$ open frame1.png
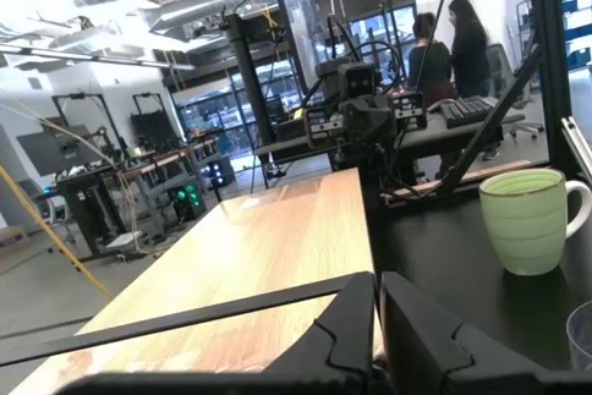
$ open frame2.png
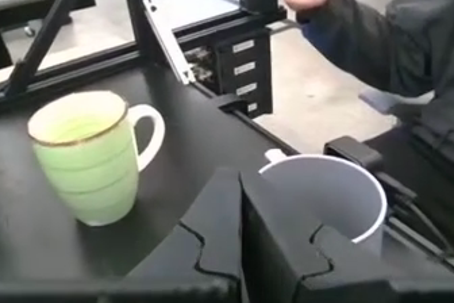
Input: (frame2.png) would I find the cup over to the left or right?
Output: left
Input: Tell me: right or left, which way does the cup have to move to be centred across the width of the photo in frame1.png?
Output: left
